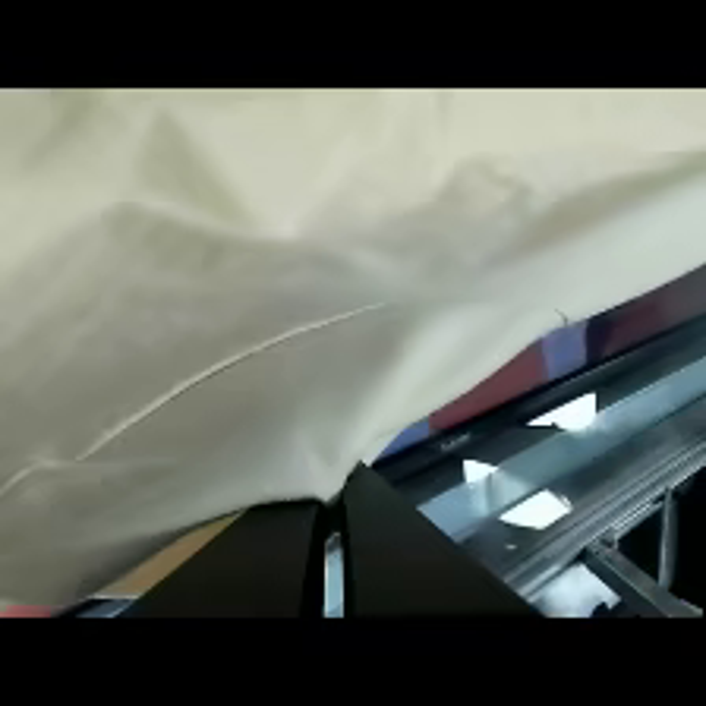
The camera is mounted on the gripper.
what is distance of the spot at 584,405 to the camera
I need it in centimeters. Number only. 58
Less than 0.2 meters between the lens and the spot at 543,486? No.
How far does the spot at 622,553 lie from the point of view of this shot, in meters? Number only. 0.64
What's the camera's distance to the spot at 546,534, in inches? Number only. 23
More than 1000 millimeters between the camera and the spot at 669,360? No.
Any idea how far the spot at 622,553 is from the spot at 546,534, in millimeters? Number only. 103
